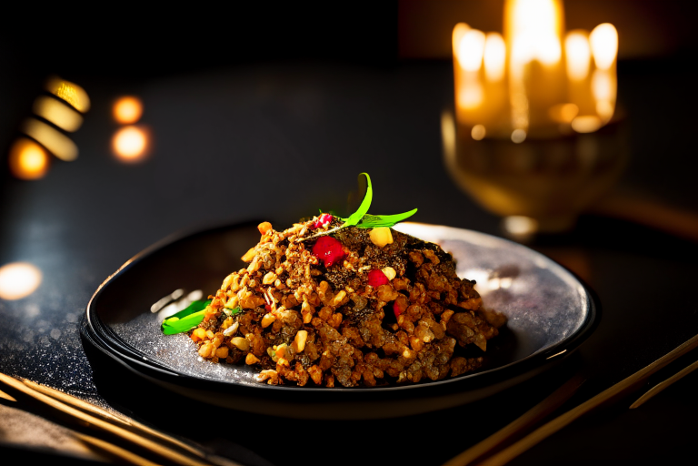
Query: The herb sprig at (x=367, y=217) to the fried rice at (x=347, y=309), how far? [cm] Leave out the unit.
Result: 4.3
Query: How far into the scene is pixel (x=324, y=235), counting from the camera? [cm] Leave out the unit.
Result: 45.9
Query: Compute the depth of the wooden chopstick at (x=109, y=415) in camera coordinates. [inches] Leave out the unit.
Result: 17.1
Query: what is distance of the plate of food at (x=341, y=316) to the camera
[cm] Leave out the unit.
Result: 44.7
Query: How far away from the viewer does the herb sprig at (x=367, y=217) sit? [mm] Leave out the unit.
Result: 469
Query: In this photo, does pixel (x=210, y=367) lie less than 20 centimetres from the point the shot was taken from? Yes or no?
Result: no
